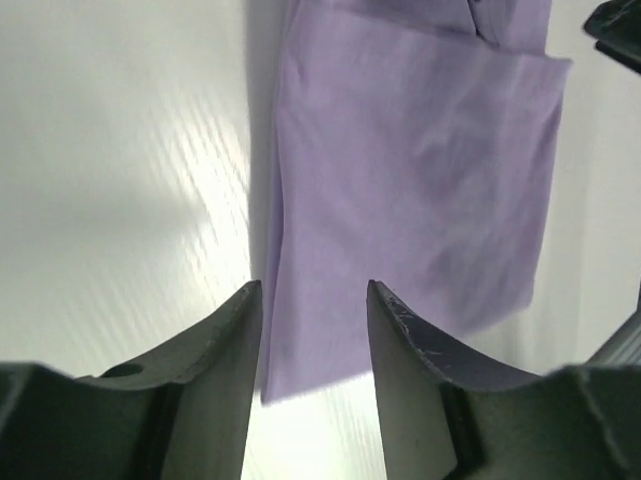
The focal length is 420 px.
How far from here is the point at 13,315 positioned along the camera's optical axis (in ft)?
0.495

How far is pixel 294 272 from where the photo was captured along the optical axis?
0.210 m

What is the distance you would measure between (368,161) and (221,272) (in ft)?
0.305

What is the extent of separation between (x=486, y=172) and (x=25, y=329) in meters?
0.271

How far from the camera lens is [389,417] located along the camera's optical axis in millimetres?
103

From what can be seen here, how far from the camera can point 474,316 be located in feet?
1.075

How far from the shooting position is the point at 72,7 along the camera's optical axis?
0.136 m

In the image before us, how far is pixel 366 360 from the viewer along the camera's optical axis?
26.6 centimetres

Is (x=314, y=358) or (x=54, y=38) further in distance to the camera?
(x=314, y=358)

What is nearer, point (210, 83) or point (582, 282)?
point (210, 83)

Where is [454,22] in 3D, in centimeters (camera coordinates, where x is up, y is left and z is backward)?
(11.7, -7.2, -22.3)

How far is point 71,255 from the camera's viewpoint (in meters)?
0.158

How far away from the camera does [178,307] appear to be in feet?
0.618

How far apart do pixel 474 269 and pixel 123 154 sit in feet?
0.820

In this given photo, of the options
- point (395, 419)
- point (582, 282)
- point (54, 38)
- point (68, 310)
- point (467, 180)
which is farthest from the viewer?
point (582, 282)

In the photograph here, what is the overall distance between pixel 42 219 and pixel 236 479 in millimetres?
114

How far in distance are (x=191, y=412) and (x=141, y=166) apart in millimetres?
122

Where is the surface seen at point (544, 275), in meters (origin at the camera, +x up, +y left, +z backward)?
(-0.033, -0.209, -0.389)

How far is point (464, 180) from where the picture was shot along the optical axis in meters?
0.271

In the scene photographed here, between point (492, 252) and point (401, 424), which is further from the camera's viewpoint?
point (492, 252)

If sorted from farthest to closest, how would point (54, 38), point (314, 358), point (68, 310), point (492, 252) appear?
point (492, 252), point (314, 358), point (68, 310), point (54, 38)

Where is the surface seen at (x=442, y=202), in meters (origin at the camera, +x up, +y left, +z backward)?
(0.024, -0.077, -0.265)

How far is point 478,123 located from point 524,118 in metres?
0.056
